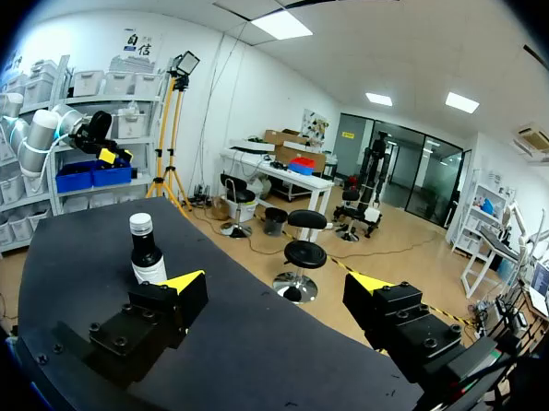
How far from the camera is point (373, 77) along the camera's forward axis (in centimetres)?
251.4

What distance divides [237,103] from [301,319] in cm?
292.5

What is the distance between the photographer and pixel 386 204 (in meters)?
4.649

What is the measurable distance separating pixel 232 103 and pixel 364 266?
2777 millimetres

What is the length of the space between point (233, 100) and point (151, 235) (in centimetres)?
279.6

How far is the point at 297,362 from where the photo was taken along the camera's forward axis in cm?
26.2

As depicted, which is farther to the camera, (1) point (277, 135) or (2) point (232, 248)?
(1) point (277, 135)

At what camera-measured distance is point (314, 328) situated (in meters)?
0.340

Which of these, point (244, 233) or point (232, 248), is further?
point (244, 233)

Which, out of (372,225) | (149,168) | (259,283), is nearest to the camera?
(259,283)

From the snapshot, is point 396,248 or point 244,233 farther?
point 396,248

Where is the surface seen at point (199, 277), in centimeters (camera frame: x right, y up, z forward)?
(-4.0, -3.8, 9.3)

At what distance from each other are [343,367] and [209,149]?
279.5cm

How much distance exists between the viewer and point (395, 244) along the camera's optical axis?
245.1 cm

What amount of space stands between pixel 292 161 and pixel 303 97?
233.4 cm

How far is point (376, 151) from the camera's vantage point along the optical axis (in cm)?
244.7

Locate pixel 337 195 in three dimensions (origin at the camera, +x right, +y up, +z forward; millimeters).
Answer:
(1410, 224, 4221)

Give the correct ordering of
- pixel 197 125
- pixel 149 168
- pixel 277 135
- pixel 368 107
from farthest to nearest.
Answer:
pixel 368 107 > pixel 277 135 > pixel 197 125 > pixel 149 168

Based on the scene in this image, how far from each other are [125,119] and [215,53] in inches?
62.46

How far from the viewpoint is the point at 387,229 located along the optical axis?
2.960 m

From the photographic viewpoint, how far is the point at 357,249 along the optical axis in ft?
7.317

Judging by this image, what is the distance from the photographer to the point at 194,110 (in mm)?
2159

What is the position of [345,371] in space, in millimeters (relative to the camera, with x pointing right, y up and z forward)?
(127, -301, 237)
